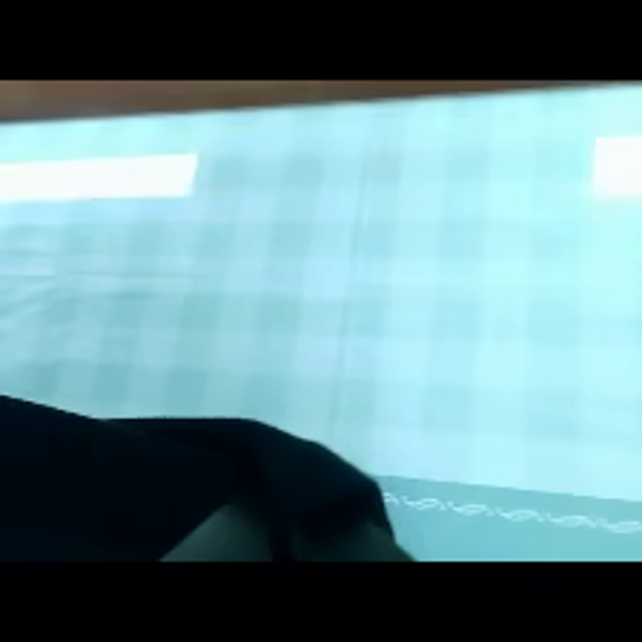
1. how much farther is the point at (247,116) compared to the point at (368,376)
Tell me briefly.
by 13.1 centimeters
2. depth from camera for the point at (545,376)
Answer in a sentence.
I'd estimate 52.6 centimeters.
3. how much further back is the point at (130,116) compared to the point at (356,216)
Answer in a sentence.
My estimate is 11.8 centimeters.
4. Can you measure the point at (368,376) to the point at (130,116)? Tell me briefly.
41.6 centimeters or so.
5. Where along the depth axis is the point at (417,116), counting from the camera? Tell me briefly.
Roughly 63.8 centimeters from the viewpoint.
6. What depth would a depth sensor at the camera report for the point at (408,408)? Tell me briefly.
Estimated at 54.7 centimeters.
